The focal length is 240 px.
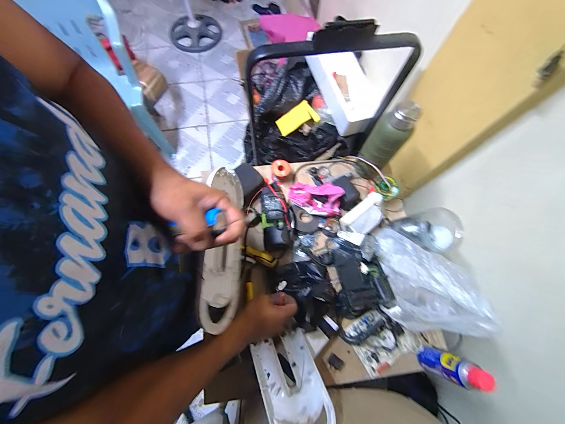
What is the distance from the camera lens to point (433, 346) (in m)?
0.585

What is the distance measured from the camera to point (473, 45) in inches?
21.03

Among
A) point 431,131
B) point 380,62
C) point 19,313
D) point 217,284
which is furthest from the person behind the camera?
point 380,62

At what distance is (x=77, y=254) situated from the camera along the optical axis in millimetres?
203

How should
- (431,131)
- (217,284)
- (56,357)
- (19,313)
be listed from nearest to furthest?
1. (19,313)
2. (56,357)
3. (217,284)
4. (431,131)

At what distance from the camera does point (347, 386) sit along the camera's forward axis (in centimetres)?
57.6

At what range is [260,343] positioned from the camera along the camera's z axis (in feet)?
1.677

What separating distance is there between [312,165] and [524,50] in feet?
1.632

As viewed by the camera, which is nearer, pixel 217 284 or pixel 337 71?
pixel 217 284

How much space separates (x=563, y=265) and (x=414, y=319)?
0.317 meters

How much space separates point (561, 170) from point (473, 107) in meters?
0.226

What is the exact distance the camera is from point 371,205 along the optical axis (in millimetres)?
653

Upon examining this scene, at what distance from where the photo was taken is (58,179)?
20.3cm

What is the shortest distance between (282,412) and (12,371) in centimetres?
41.4

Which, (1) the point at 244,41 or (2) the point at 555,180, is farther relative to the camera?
(1) the point at 244,41

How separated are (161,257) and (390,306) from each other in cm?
51.6

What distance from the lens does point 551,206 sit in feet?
1.603

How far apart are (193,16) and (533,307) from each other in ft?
8.467

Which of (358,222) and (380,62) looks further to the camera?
(380,62)

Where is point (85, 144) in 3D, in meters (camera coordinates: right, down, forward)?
(-0.195, -0.067, 0.235)

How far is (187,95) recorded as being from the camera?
5.749 feet

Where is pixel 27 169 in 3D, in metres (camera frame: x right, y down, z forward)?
(-0.194, -0.032, 0.181)

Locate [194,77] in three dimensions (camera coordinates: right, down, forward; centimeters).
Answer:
(-66.1, -101.2, 179.2)
